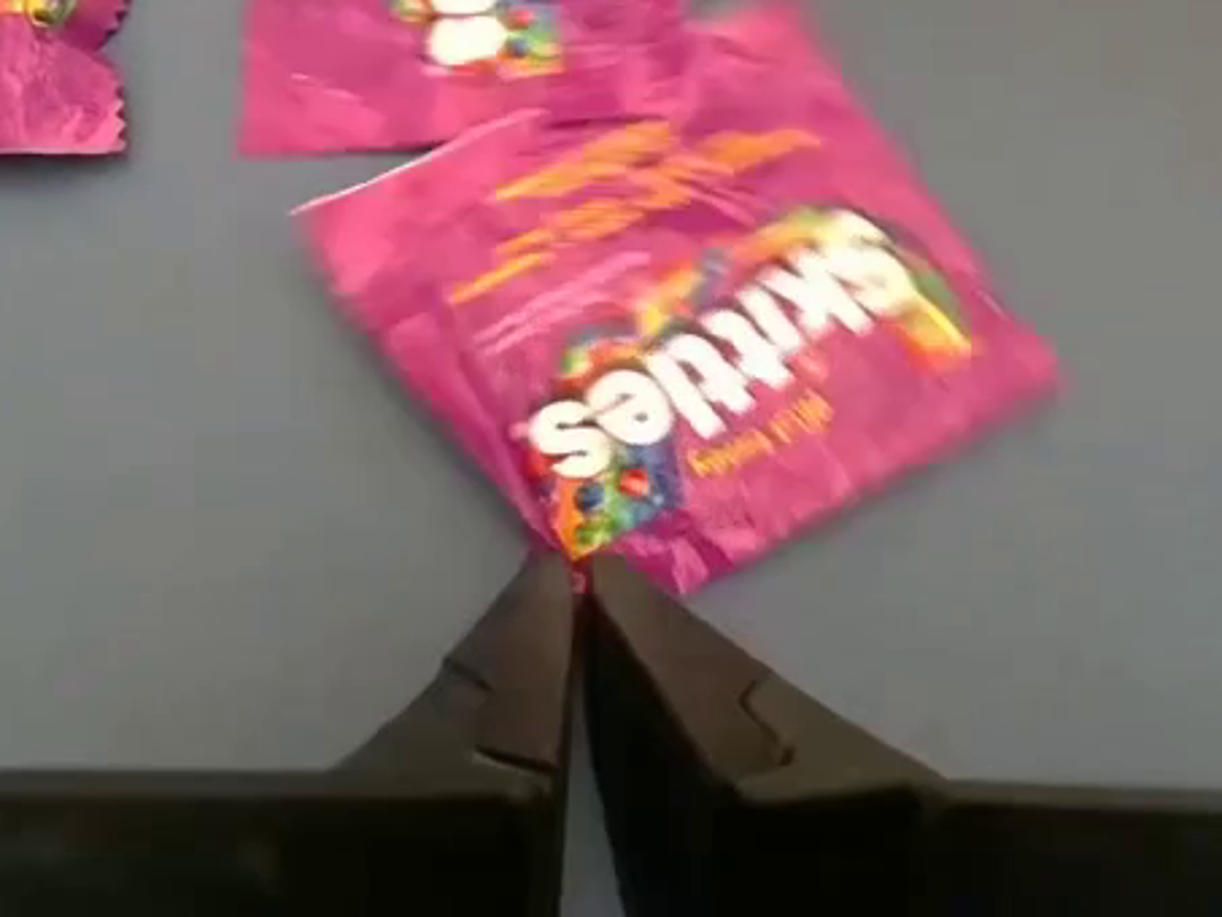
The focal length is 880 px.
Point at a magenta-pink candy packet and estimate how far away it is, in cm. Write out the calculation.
Location: (697, 327)
Endpoints: (586, 127), (804, 528)
Apparent span = sqrt((804 - 586)**2 + (528 - 127)**2) = 456 px
True span ~ 6.9 cm
Depth = focal length * true span / apparent span = 880 * 6.9 / 456 = 13.3 cm
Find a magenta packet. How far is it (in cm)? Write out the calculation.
Location: (408, 39)
Endpoints: (246, 49), (683, 49)
Apparent span = 683 - 246 = 437 px
True span ~ 7.1 cm
Depth = focal length * true span / apparent span = 880 * 7.1 / 437 = 14.3 cm
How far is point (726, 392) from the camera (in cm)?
11.9
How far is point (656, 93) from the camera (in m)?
0.139
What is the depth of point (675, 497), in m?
0.115
